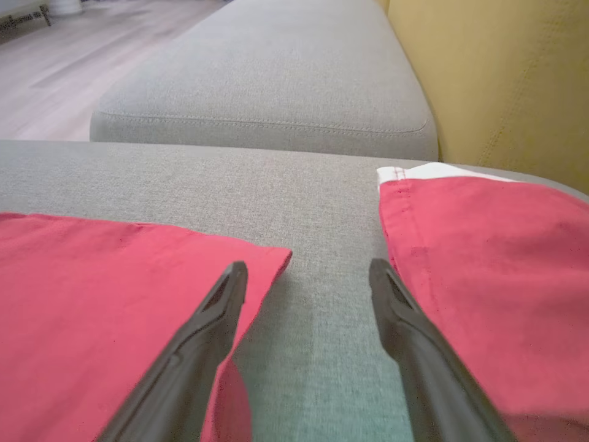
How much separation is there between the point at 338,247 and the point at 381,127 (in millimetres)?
291

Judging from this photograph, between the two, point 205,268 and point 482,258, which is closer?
point 482,258

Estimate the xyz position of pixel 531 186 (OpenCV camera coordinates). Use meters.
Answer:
(0.146, -0.021, 0.181)

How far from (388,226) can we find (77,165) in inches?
10.83

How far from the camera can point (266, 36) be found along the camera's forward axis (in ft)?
2.038

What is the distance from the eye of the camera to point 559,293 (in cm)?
13.4

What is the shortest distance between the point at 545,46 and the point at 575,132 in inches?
4.16

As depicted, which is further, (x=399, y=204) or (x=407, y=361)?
(x=399, y=204)

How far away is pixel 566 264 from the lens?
0.149 metres

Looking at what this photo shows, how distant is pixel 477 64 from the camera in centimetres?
40.9

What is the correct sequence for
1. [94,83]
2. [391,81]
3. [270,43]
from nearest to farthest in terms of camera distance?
[391,81]
[270,43]
[94,83]

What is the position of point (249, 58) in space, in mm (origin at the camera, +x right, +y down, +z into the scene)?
(-76, -274, 532)

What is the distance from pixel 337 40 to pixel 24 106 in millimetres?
1386

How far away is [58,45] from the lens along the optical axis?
194.5 centimetres

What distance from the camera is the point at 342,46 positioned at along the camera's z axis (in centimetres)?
60.1

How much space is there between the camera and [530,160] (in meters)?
0.375

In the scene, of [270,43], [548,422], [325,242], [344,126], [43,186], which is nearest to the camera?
[548,422]

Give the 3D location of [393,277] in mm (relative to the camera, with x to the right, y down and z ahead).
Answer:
(31, 18, 92)

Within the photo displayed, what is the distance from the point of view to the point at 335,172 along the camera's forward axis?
282mm

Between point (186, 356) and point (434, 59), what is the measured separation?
26.30 inches

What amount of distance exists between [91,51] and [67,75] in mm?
399

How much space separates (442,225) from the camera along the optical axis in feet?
0.521

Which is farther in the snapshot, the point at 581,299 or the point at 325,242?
the point at 325,242
